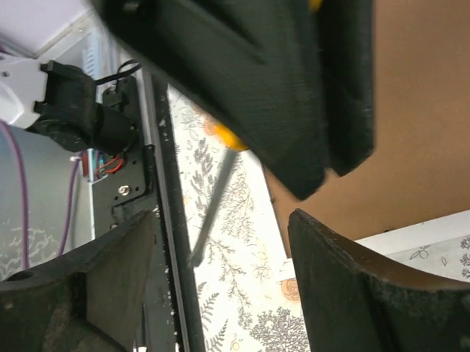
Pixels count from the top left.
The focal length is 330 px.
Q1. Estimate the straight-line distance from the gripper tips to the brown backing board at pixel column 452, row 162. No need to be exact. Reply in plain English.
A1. Around 22 cm to the brown backing board at pixel column 452, row 162.

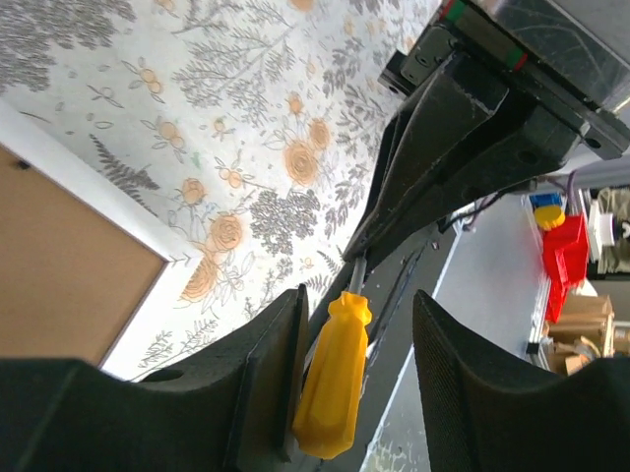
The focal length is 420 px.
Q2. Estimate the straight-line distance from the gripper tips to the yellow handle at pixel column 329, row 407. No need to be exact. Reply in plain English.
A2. Around 4 cm to the yellow handle at pixel column 329, row 407.

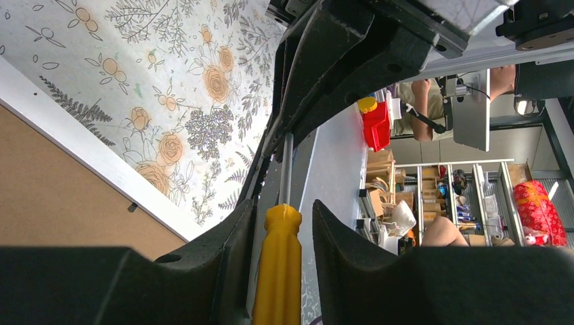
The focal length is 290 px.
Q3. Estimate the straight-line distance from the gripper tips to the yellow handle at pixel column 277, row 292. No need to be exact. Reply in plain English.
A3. Around 6 cm to the yellow handle at pixel column 277, row 292.

